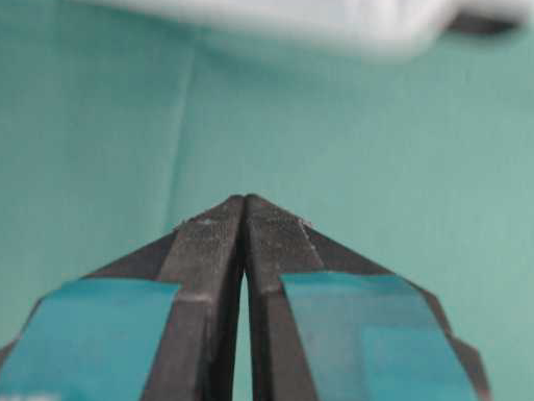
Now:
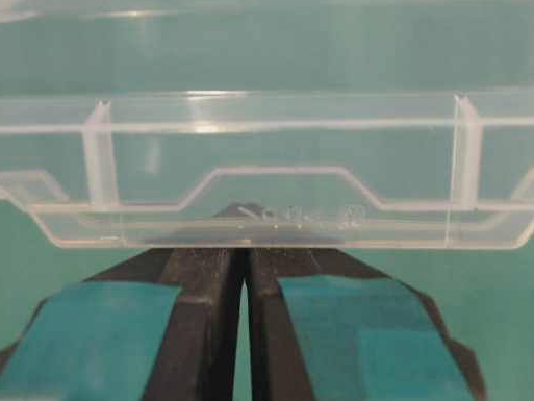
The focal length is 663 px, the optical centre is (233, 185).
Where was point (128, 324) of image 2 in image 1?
moved
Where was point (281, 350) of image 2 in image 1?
on the gripper
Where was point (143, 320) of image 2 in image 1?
moved
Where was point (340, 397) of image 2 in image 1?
on the gripper
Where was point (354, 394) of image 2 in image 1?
on the gripper
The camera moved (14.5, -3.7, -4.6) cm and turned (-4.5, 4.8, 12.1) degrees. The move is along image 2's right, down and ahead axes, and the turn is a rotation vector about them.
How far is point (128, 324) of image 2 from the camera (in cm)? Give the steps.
In image 1: it moved, so can't triangulate
Depth: about 7.8 cm
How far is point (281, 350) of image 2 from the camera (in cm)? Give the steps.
In image 1: it moves with the camera, so can't triangulate
Depth: about 7.5 cm
